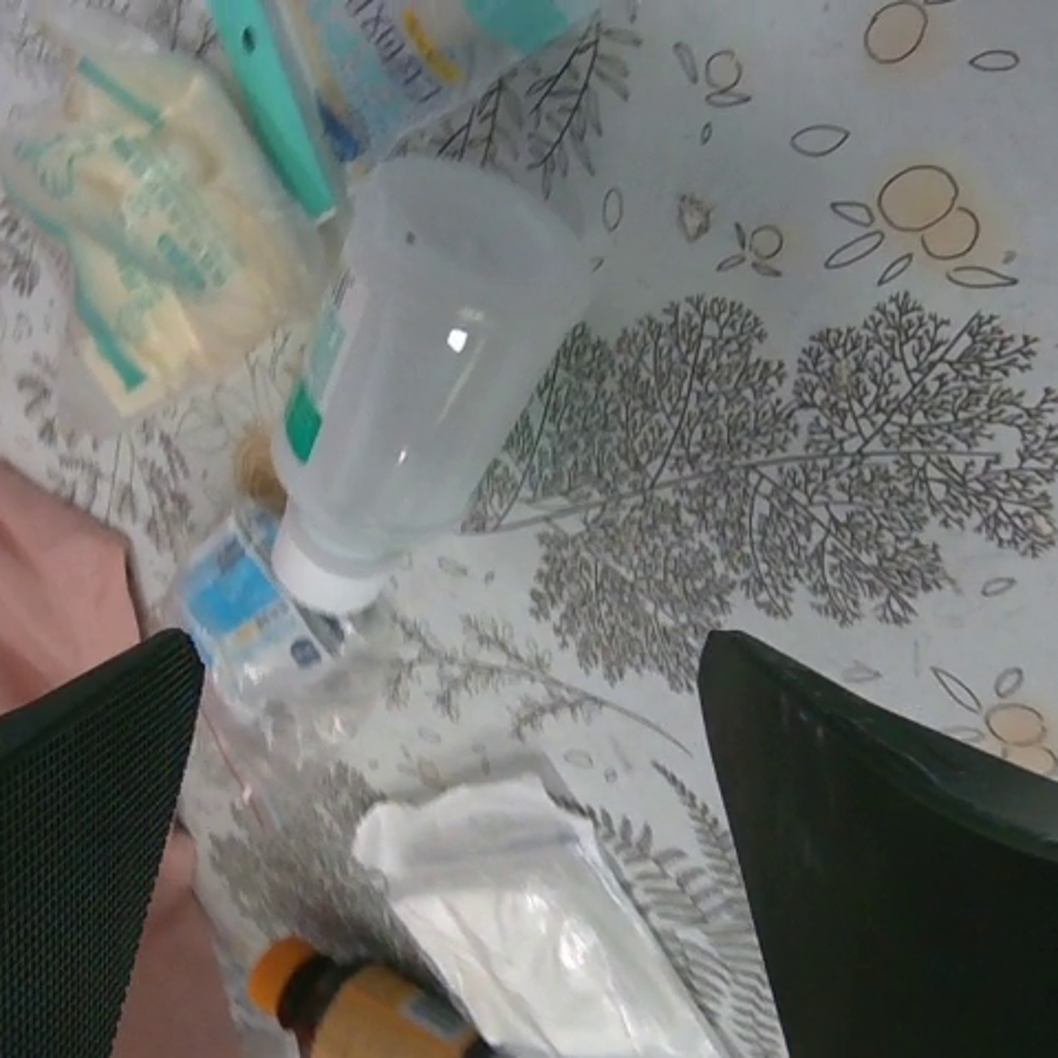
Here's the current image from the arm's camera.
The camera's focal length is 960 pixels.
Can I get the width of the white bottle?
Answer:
0.041 m
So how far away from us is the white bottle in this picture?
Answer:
0.162 m
